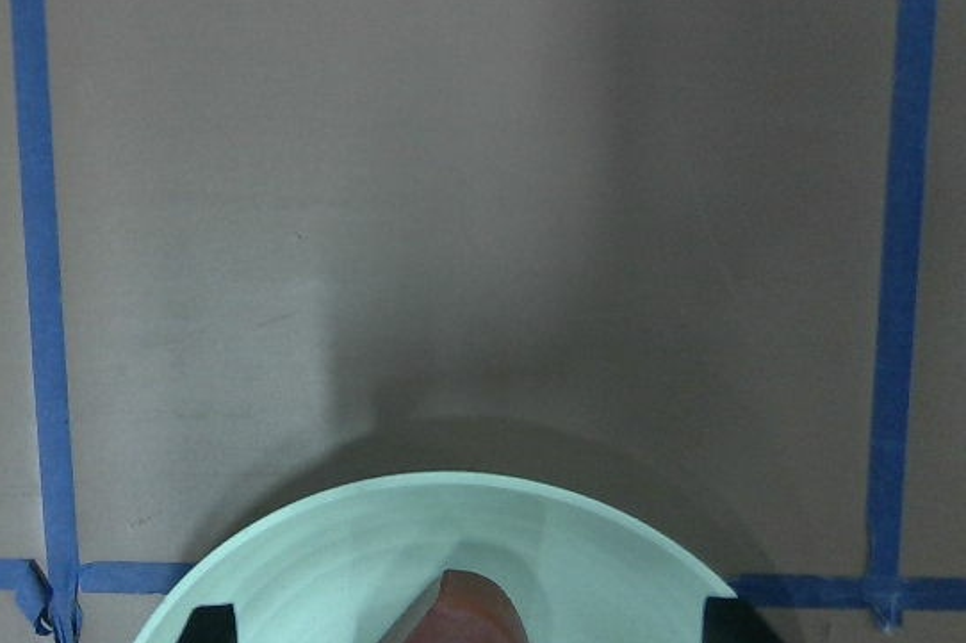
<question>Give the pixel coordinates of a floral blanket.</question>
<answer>This image doesn't seem to have a floral blanket in it.</answer>
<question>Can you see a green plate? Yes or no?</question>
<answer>Yes.</answer>
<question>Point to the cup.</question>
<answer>I don't see any cup in this image.</answer>
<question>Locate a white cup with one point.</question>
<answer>I can't spot any white cup.</answer>
